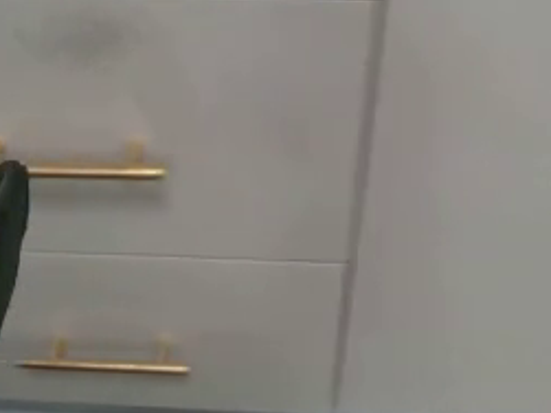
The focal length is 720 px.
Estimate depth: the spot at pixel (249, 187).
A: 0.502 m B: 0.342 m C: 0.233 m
A: 0.502 m
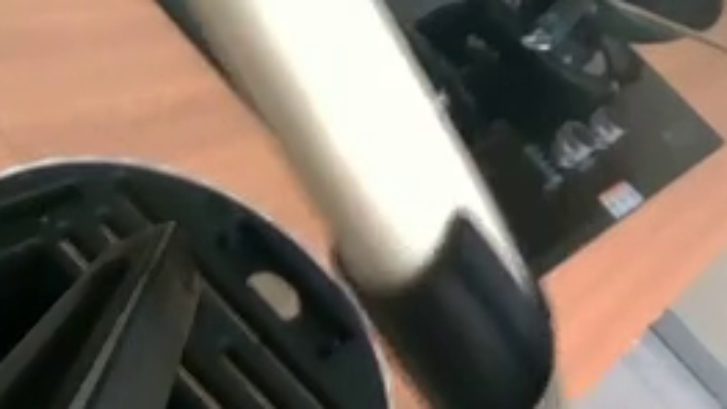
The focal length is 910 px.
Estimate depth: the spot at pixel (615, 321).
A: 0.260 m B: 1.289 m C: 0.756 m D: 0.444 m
C: 0.756 m
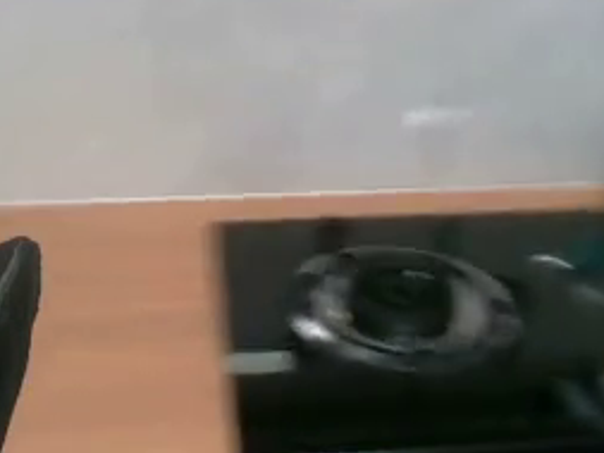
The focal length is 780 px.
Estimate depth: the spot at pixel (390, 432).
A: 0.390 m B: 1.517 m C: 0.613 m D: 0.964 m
C: 0.613 m
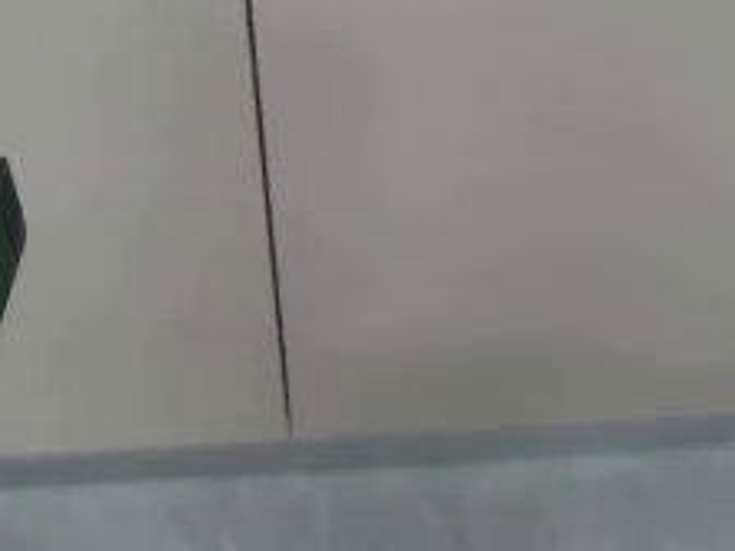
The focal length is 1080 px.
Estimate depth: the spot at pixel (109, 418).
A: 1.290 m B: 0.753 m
B: 0.753 m
